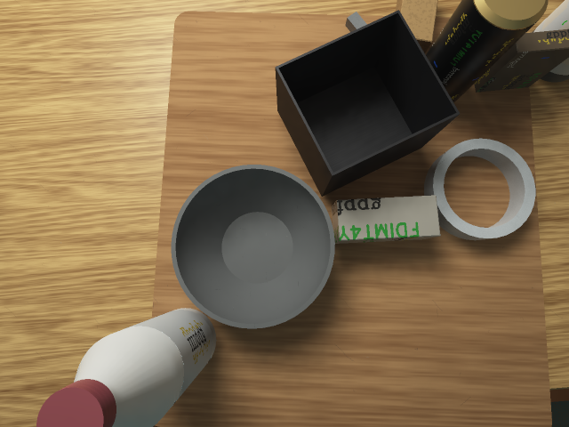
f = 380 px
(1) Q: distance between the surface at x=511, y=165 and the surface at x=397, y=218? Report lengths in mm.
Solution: about 132 mm
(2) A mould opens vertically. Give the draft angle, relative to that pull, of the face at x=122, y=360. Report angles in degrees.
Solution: about 24 degrees
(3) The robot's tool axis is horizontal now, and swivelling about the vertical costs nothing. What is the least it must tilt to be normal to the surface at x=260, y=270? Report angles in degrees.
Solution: about 90 degrees
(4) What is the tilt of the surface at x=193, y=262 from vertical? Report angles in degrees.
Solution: about 31 degrees
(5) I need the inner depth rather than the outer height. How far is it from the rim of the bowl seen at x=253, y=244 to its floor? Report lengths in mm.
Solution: about 49 mm
